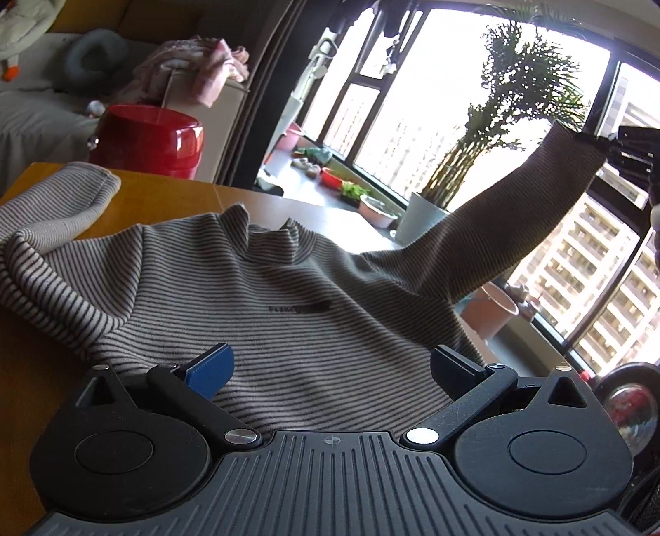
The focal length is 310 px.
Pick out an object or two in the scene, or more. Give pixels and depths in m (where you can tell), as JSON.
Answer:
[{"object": "grey-and-dark striped sweater", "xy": [256, 297], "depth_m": 0.226}, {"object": "wooden table", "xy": [173, 194], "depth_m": 0.328}, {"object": "tall potted plant", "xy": [429, 215]}, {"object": "red stool", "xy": [144, 136], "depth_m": 0.454}]

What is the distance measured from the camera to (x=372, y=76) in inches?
113.39

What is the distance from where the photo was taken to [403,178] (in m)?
2.690

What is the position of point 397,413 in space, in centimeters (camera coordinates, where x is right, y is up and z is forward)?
(4.6, -9.5, 19.0)

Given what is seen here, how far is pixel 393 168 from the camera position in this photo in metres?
2.774

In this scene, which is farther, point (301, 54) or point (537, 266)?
point (537, 266)

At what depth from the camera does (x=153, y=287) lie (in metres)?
0.184

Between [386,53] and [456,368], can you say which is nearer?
[456,368]

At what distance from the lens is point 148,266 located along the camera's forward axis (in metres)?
0.191

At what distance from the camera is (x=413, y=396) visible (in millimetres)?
205

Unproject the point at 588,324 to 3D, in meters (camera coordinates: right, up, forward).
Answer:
(1.664, -0.336, 1.443)

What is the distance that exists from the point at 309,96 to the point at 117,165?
12.999 ft

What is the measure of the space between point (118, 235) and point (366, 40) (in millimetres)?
3841

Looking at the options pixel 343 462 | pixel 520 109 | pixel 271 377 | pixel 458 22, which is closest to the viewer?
pixel 343 462

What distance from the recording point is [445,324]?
0.256 metres

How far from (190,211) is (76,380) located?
0.767 ft

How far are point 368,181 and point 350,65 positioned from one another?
170.5cm

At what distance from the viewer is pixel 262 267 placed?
0.243 m
